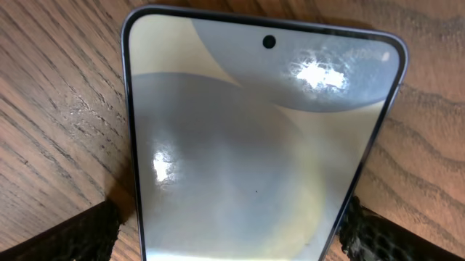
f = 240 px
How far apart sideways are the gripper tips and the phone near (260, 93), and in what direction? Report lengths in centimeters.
0.9 cm right.
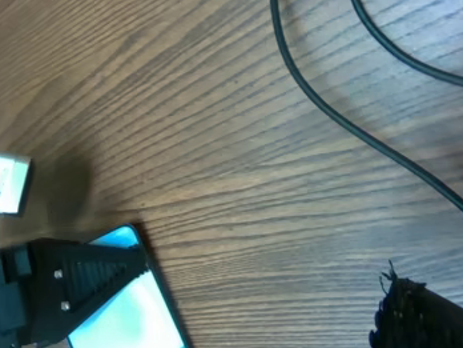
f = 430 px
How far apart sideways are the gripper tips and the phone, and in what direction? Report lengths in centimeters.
3.6 cm left.
